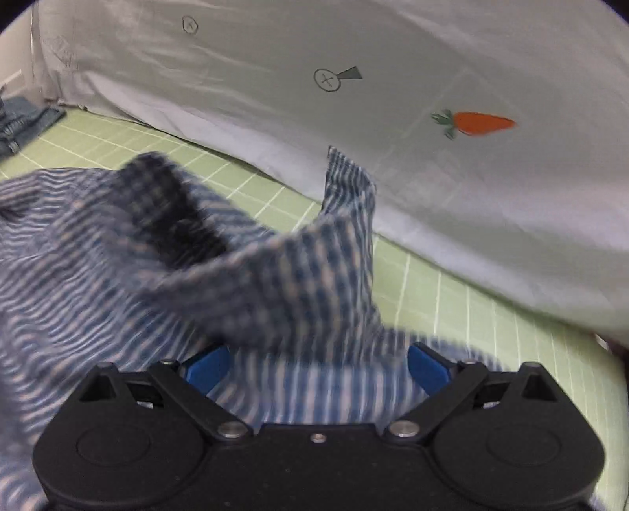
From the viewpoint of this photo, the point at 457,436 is 5.0 centimeters away.
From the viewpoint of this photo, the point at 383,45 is 17.6 centimeters away.
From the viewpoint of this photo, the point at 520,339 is 25.8 centimeters away.
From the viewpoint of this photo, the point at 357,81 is 21.3 centimeters away.
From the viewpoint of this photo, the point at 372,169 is 26.9 centimeters away.
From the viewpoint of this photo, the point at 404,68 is 18.5 centimeters away.
